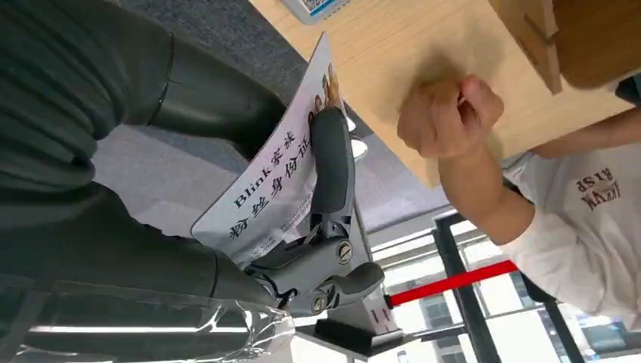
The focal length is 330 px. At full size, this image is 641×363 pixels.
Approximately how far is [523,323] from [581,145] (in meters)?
3.191

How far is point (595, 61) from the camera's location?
15.8 centimetres

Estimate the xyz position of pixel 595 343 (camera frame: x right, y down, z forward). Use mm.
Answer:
(2347, 1369, 2774)

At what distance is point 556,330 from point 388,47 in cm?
358.7

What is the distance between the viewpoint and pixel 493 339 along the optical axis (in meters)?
3.112

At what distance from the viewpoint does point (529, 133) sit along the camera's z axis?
496 mm

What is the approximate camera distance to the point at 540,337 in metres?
2.934

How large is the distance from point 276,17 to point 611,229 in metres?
0.662

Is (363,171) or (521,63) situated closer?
(521,63)

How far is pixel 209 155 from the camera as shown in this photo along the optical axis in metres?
1.644

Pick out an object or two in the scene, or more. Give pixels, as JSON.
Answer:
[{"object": "white printed card", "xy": [265, 190]}]

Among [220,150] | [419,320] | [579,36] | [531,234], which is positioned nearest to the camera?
[579,36]

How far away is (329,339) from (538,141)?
85.5 centimetres

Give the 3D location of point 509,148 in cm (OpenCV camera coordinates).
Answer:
(30.7, -5.7, 52.9)

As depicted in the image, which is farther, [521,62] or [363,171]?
[363,171]

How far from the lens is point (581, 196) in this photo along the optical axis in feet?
2.039

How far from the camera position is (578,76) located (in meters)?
0.160

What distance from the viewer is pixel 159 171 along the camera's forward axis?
5.474ft
